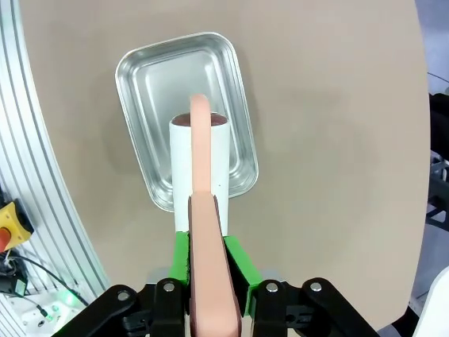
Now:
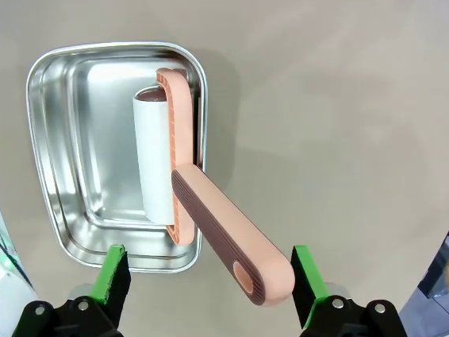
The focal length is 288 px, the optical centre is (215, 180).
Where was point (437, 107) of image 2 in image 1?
[377, 37]
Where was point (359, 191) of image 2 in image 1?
[348, 110]
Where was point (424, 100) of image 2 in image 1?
[366, 35]
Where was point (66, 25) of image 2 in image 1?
[121, 45]
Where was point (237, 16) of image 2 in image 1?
[233, 16]
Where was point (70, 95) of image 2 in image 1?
[137, 92]
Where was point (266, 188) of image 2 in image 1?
[286, 124]
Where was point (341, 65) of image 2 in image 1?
[304, 29]
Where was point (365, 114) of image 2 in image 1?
[330, 55]
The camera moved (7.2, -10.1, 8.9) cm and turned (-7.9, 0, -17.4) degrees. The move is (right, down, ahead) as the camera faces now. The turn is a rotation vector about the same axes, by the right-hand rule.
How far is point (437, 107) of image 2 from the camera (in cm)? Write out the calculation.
Same point in image 1: (377, 37)
Lens distortion: too large to triangulate
Estimated depth ≈ 23.2 cm
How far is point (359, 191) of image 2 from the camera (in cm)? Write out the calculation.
Same point in image 1: (348, 110)
Lens distortion: too large to triangulate
Estimated depth ≈ 27.7 cm
